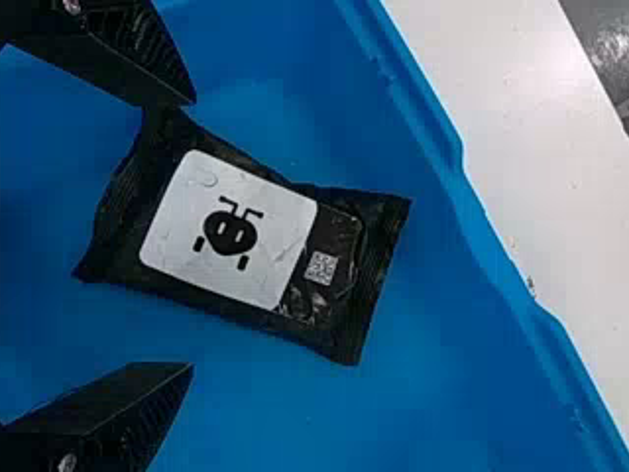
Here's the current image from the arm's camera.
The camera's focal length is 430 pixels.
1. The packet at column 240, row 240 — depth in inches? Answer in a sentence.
The image puts the packet at column 240, row 240 at a depth of 7.6in.
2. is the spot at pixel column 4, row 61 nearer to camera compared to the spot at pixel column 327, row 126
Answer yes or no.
Yes.
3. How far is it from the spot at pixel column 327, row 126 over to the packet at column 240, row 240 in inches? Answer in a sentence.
Taking depth into account, the spot at pixel column 327, row 126 and the packet at column 240, row 240 are 3.5in apart.
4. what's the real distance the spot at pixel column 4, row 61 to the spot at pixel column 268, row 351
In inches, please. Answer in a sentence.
Measured in 3D, the distance from the spot at pixel column 4, row 61 to the spot at pixel column 268, row 351 is 6.4in.
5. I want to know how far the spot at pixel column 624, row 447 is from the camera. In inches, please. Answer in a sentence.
The spot at pixel column 624, row 447 appears at a camera distance of 7.2in.
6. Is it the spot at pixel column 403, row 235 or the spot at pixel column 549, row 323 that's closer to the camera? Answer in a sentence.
The spot at pixel column 403, row 235 and the spot at pixel column 549, row 323 differ in depth, and the closer of them is the spot at pixel column 549, row 323.
